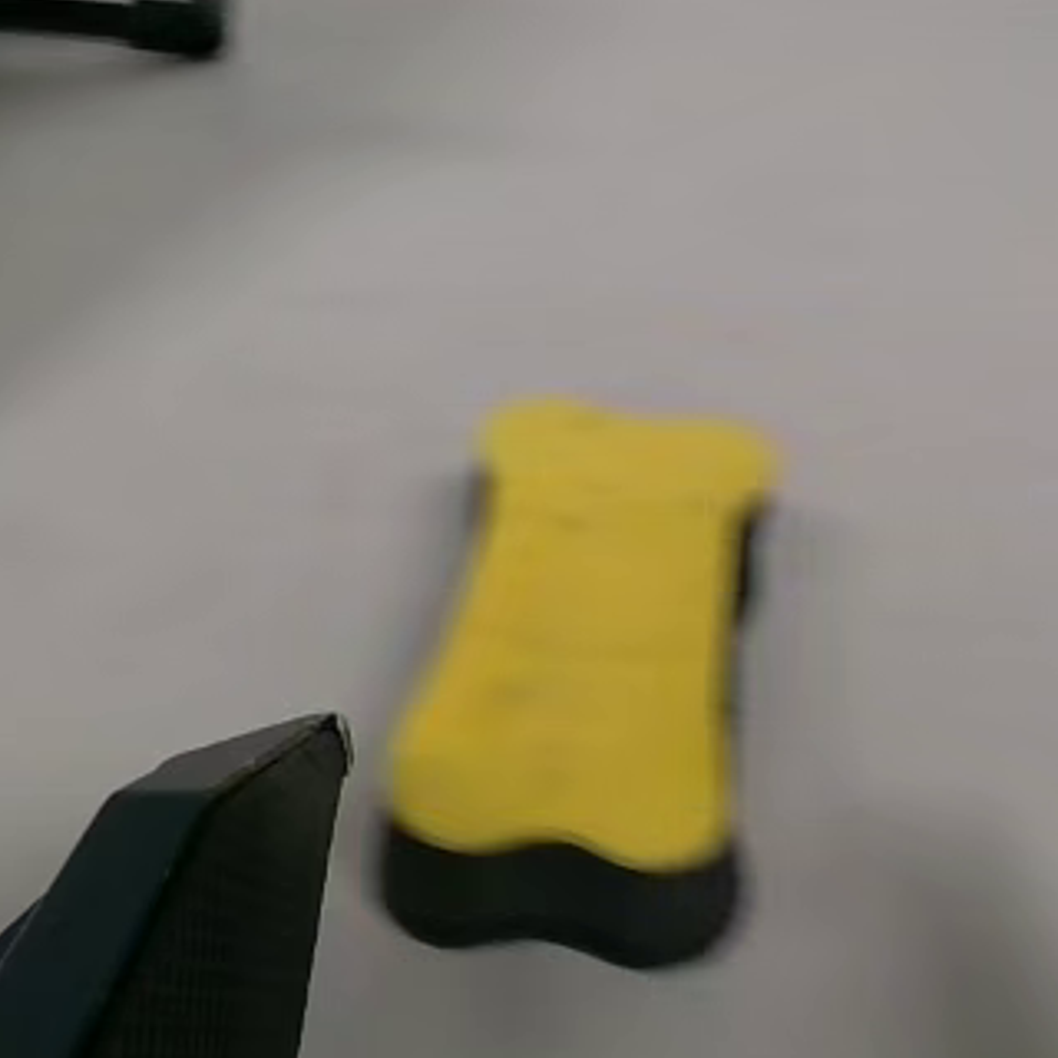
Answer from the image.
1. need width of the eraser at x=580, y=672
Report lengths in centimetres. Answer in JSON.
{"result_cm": 3.1}
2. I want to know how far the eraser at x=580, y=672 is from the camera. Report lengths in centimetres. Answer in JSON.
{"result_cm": 13.3}
